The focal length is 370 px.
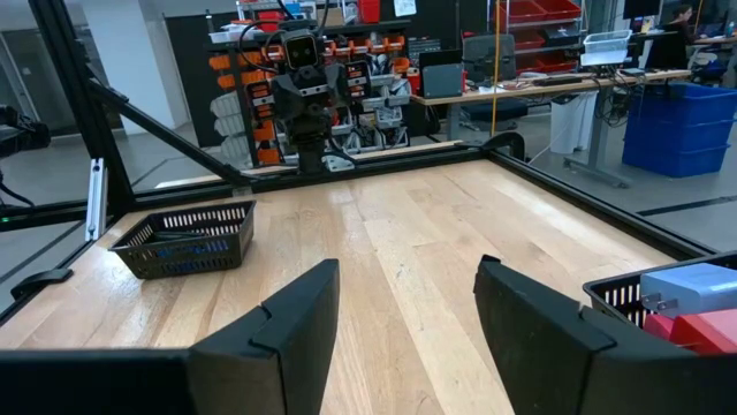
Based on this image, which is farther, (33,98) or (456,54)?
(33,98)

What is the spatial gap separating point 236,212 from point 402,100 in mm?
1881

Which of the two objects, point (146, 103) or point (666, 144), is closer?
point (666, 144)

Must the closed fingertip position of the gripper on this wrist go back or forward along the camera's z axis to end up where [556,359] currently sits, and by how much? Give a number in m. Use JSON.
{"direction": "back", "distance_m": 0.043}

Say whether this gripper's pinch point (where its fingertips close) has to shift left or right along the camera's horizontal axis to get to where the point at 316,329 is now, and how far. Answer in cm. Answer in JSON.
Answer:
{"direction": "left", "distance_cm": 2.2}

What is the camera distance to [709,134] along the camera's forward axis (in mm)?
2541

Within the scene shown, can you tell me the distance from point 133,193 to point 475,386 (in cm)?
69.1

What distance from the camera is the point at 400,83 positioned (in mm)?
2237

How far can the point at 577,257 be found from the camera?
1.358ft

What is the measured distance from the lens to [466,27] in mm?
3725

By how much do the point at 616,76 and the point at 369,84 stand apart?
1.603 meters

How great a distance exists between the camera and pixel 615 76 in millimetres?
2370

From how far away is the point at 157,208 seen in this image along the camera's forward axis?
701mm

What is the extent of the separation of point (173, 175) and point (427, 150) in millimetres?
3115

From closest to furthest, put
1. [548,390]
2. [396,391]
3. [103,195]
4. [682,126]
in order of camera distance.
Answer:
1. [548,390]
2. [396,391]
3. [103,195]
4. [682,126]

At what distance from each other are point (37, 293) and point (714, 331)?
66.0 centimetres

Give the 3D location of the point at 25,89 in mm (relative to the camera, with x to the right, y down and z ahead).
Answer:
(-4098, -1433, 4377)

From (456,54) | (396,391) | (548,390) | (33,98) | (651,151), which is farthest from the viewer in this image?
(33,98)

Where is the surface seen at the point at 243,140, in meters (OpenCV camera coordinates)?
(-0.951, -0.523, 2.772)

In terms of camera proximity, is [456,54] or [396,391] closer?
[396,391]

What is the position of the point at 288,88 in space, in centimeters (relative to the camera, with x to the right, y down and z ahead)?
(-11.8, -17.5, 53.3)

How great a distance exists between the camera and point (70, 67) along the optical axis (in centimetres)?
59.3

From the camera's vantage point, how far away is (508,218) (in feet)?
1.707

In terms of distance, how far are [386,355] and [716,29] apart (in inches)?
185.64

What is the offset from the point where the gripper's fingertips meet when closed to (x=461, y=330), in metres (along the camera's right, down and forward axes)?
(0.070, 0.088, 0.221)

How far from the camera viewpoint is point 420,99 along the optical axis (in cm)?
221.9

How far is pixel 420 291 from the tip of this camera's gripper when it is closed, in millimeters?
288
